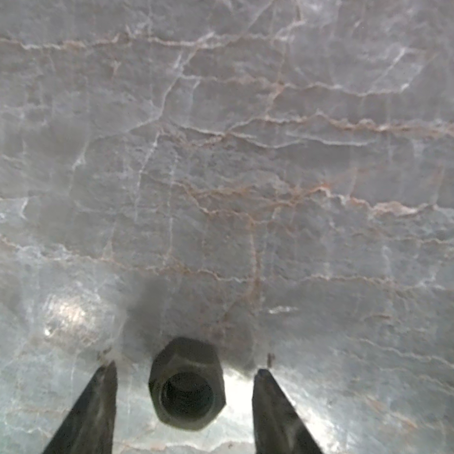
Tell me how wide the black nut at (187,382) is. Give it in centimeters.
Around 2.1 centimeters across.
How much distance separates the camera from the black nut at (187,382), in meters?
About 0.098 meters from the camera.
